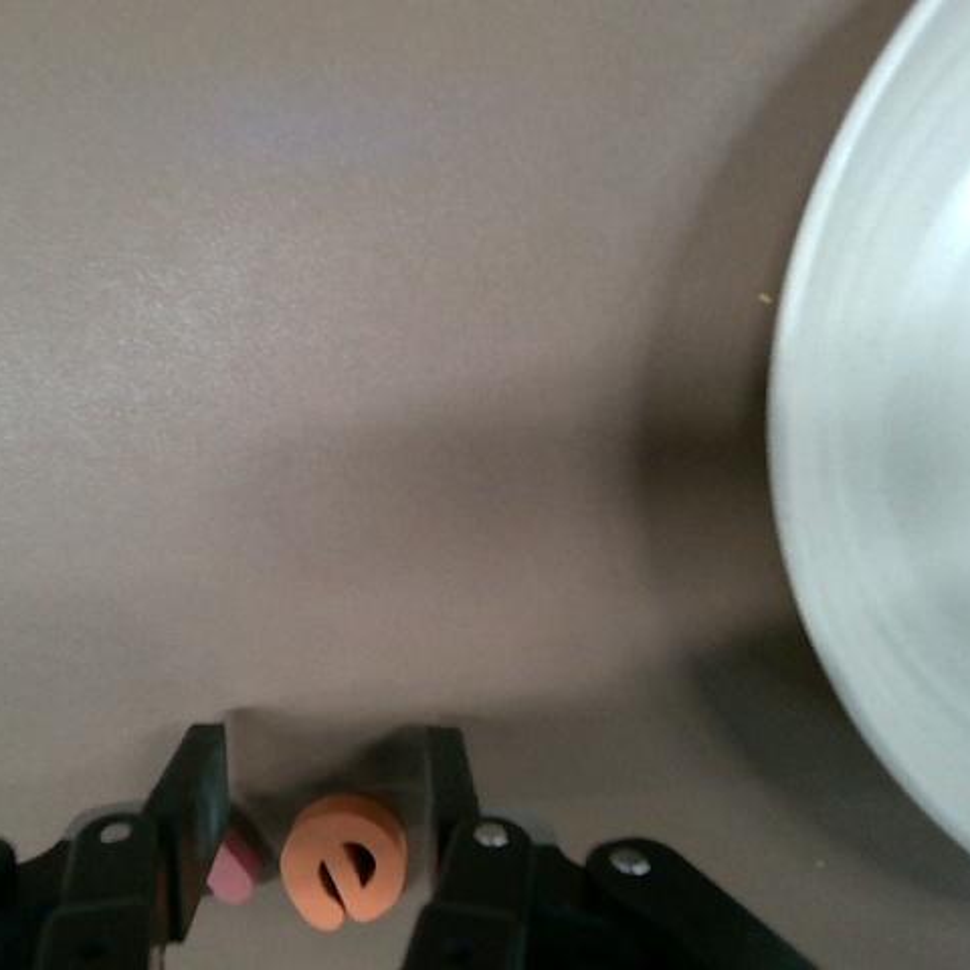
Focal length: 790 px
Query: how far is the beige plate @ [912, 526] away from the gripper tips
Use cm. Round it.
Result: approximately 12 centimetres
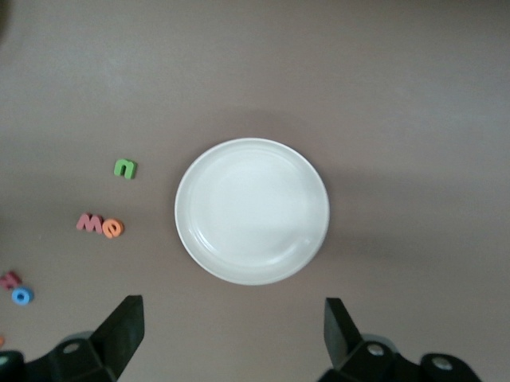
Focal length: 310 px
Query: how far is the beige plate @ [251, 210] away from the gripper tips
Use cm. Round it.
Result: approximately 26 centimetres
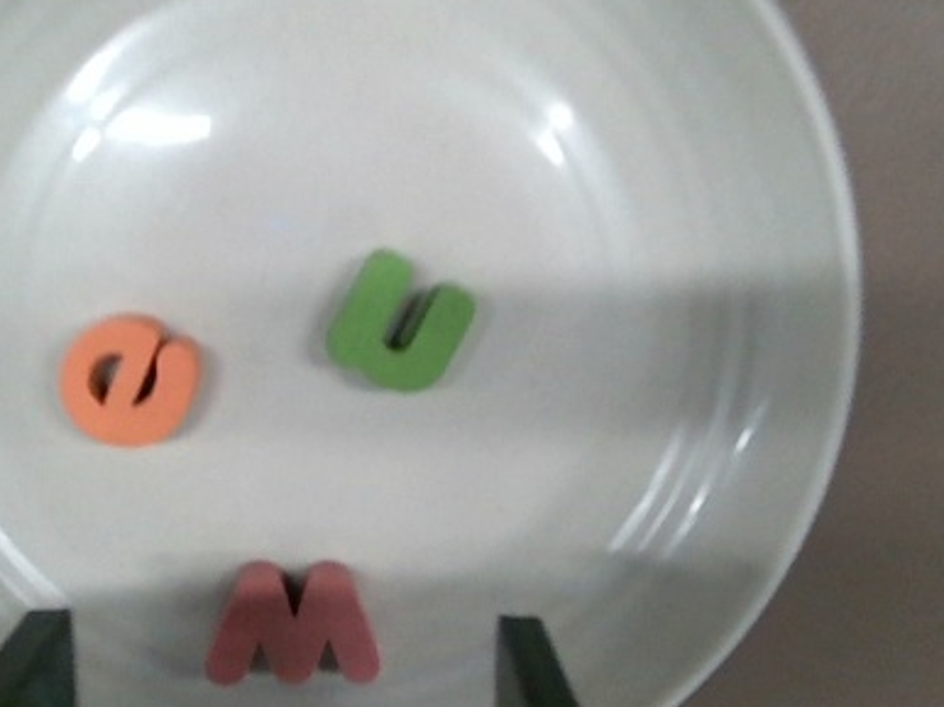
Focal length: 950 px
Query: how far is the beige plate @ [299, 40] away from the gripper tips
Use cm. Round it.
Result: approximately 11 centimetres
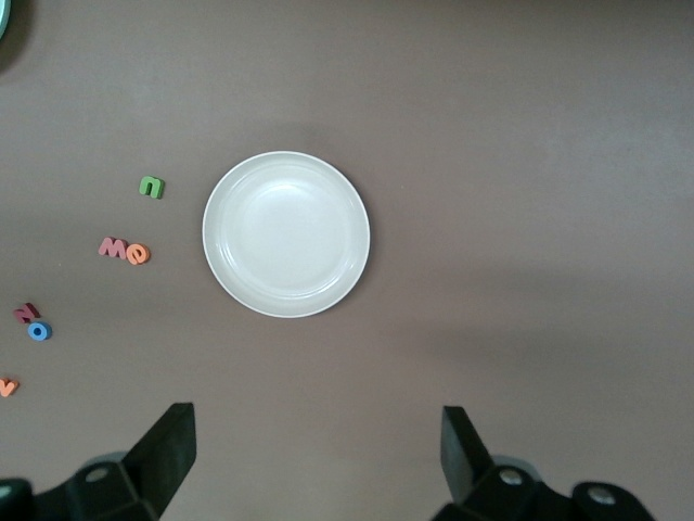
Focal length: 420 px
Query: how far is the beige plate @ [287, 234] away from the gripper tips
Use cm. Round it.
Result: approximately 37 centimetres
